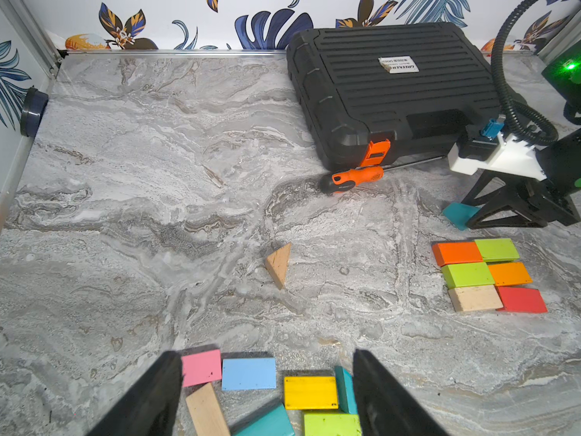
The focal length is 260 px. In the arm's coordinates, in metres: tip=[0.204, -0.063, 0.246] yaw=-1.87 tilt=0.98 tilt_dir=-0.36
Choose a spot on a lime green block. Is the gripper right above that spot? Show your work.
Lime green block: at (472, 274)
Spot straight below the gripper: (250, 370)
Offset right in the picture ~ 0.307 m
Offset up in the picture ~ 0.110 m
Picture right, in the arm's axes = (cos(yaw), sin(yaw)) = (cos(-1.87), sin(-1.87)) = (-0.295, -0.956)
Picture up, in the arm's axes = (-sin(yaw), cos(yaw)) = (0.956, -0.295)
Move = offset right * picture right + offset up * picture up = 0.307 * (-0.295, -0.956) + 0.110 * (0.956, -0.295) = (0.015, -0.326) m
Goal = tip + move = (0.204, -0.063) + (0.015, -0.326) = (0.219, -0.389) m
Length of the move = sqrt(0.015**2 + (-0.326)**2) = 0.326 m
Lined up (within 0.02 m)? 0.326 >= 0.02, so no
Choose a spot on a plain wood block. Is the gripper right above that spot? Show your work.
Plain wood block: at (213, 431)
Spot straight below the gripper: (250, 370)
Offset right in the picture ~ -0.036 m
Offset up in the picture ~ -0.053 m
Picture right, in the arm's axes = (cos(yaw), sin(yaw)) = (cos(-1.87), sin(-1.87)) = (-0.295, -0.956)
Picture up, in the arm's axes = (-sin(yaw), cos(yaw)) = (0.956, -0.295)
Move = offset right * picture right + offset up * picture up = -0.036 * (-0.295, -0.956) + (-0.053) * (0.956, -0.295) = (-0.040, 0.050) m
Goal = tip + move = (0.204, -0.063) + (-0.040, 0.050) = (0.164, -0.013) m
Length of the move = sqrt((-0.040)**2 + 0.050**2) = 0.064 m
Lined up (within 0.02 m)? 0.064 >= 0.02, so no
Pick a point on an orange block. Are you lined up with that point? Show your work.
Orange block: at (452, 253)
Spot straight below the gripper: (250, 370)
Offset right in the picture ~ 0.287 m
Offset up in the picture ~ 0.139 m
Picture right, in the arm's axes = (cos(yaw), sin(yaw)) = (cos(-1.87), sin(-1.87)) = (-0.295, -0.956)
Picture up, in the arm's axes = (-sin(yaw), cos(yaw)) = (0.956, -0.295)
Move = offset right * picture right + offset up * picture up = 0.287 * (-0.295, -0.956) + 0.139 * (0.956, -0.295) = (0.048, -0.315) m
Goal = tip + move = (0.204, -0.063) + (0.048, -0.315) = (0.252, -0.378) m
Length of the move = sqrt(0.048**2 + (-0.315)**2) = 0.319 m
Lined up (within 0.02 m)? 0.319 >= 0.02, so no
